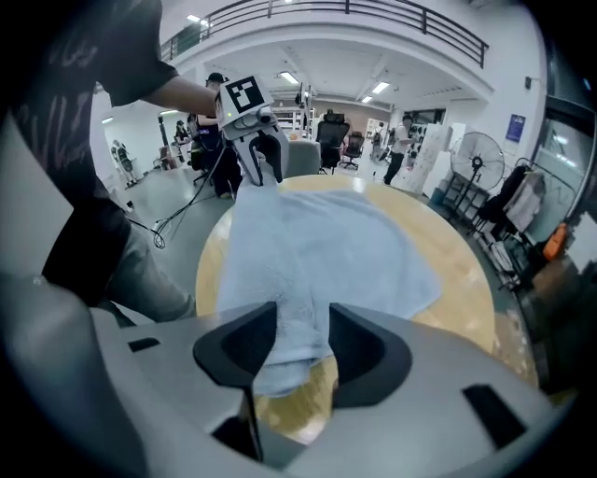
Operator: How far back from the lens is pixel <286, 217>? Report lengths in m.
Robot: Roughly 0.26 meters.
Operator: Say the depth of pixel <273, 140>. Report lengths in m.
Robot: Roughly 0.24 meters.
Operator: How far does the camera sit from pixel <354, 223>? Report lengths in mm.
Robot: Roughly 263 millimeters.
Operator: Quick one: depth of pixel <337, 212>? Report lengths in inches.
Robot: Roughly 11 inches.
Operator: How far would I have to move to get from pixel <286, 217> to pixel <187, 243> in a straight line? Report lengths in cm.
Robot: Roughly 154 centimeters.
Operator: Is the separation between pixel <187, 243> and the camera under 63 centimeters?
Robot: No.
